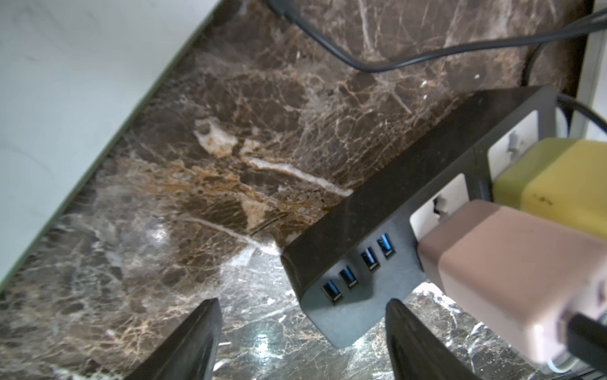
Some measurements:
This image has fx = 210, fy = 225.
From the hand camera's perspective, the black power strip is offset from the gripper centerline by 20 millimetres up.
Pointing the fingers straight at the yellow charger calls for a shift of 102 millimetres right and 46 millimetres up.
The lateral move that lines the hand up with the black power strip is 22 millimetres right.
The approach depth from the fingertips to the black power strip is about 6 millimetres.
